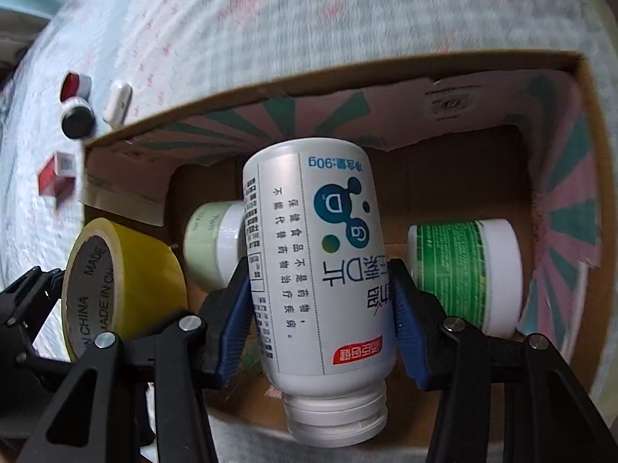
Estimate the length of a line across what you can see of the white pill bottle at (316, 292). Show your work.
True span ≈ 4.5 cm
Edges: (253, 301), (388, 284)
Span in pixels = √((388 - 253)² + (301 - 284)²) = 136 px
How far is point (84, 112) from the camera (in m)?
0.318
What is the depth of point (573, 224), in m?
0.099
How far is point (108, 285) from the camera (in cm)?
16.0
